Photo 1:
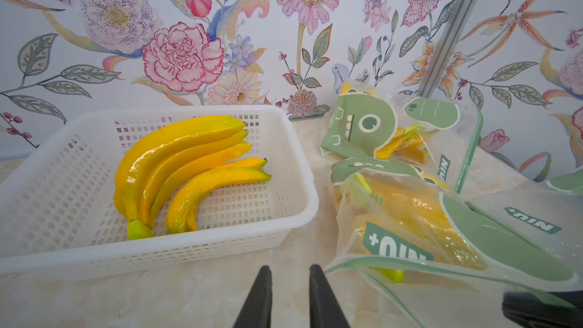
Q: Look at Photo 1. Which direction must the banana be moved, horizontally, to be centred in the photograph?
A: Right.
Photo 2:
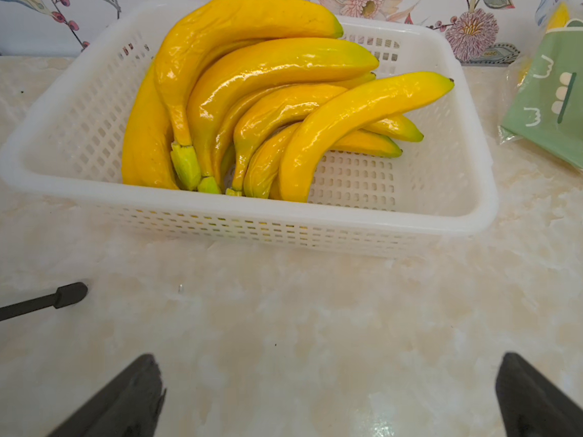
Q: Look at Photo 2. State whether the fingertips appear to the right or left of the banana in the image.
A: Left.
